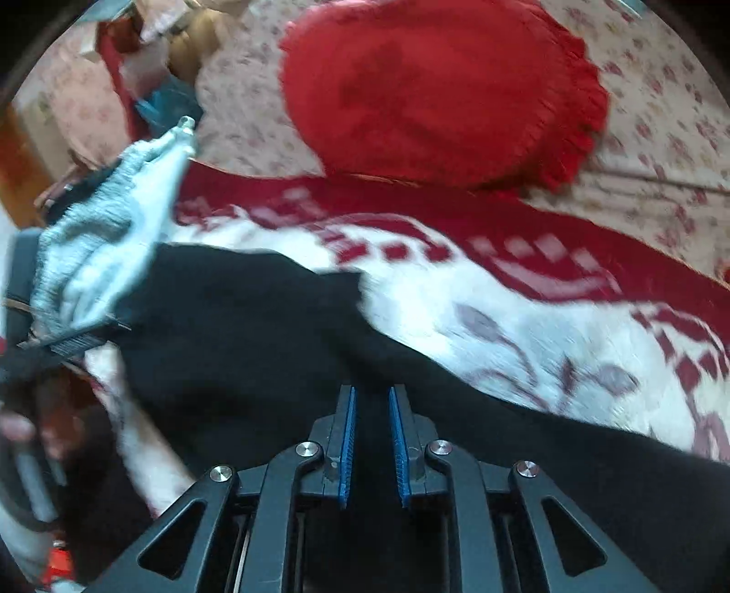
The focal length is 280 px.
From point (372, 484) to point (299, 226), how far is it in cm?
22.8

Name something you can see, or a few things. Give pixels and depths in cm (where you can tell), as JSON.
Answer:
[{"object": "jacket", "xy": [105, 237]}, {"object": "pants", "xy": [237, 347], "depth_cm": 14.9}]

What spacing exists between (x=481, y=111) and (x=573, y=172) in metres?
0.129

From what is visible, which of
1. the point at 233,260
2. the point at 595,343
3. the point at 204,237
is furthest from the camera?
the point at 204,237

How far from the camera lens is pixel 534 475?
0.060 metres

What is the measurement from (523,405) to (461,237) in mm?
134

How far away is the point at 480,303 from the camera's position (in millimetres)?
161

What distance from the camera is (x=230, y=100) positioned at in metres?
0.479

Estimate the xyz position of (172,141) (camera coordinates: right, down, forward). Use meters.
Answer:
(-0.444, -0.414, 0.424)

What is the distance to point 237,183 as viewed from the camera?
408mm

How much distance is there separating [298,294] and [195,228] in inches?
12.48

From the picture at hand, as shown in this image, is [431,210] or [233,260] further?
[431,210]

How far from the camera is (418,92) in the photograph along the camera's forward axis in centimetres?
21.1

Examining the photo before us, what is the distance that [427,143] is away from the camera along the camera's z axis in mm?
253

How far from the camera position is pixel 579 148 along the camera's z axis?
0.195 metres

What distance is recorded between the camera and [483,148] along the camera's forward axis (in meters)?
0.231

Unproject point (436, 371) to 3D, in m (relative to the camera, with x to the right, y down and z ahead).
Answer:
(0.033, 0.023, 0.127)

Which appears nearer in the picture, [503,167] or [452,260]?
[452,260]
